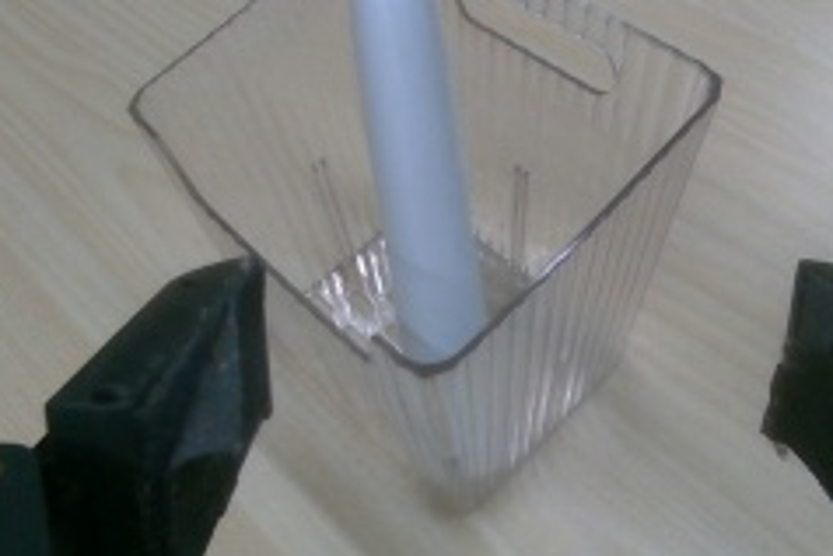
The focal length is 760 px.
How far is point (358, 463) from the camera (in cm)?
23.9
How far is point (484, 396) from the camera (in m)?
0.162
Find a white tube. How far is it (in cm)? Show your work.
Pixel: (397, 26)
Edge pixels: (360, 101), (447, 87)
Apparent size = √((447 - 360)² + (101 - 87)²) = 88 px
Actual size ≈ 2.3 cm
Depth = focal length × actual size / apparent size = 760 × 2.3 / 88 = 19.9 cm
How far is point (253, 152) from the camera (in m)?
0.220
